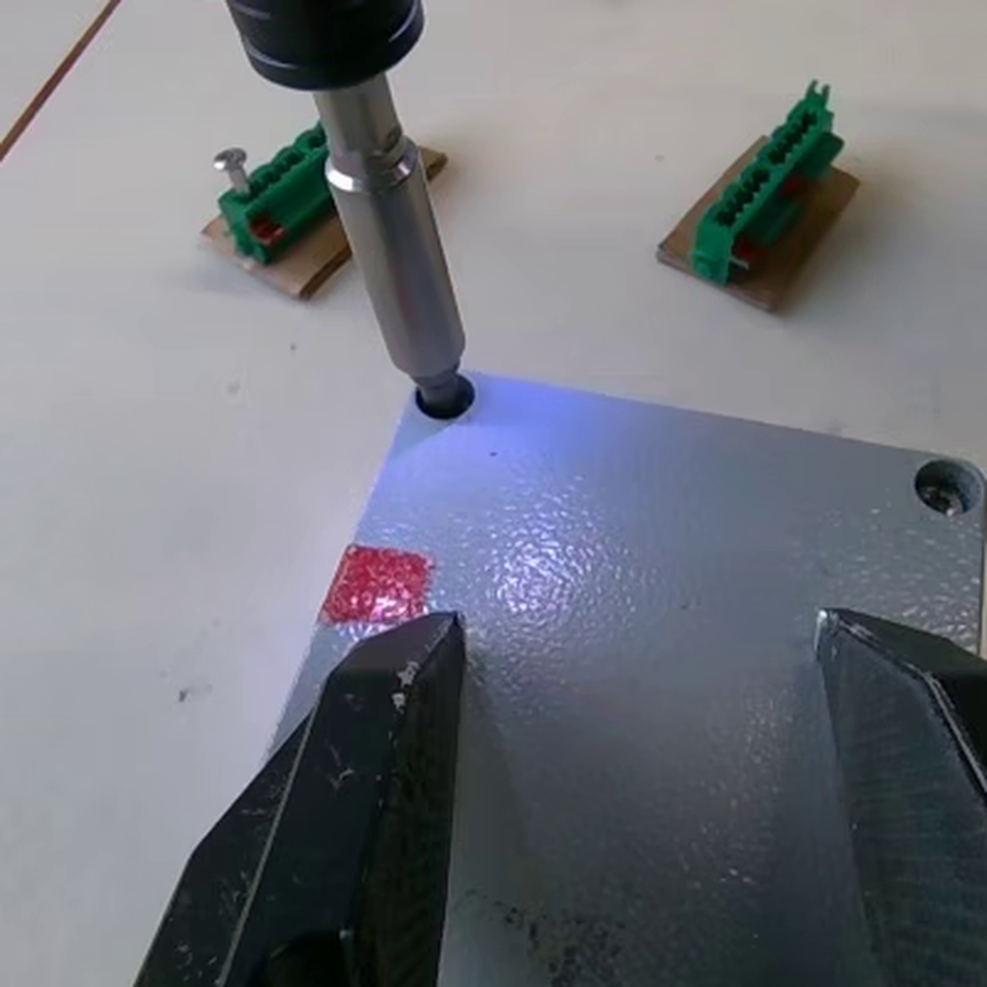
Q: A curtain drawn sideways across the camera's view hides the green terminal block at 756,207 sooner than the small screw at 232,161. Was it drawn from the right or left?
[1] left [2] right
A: 2
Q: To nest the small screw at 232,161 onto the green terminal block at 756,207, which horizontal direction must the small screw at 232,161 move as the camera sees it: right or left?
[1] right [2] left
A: 1
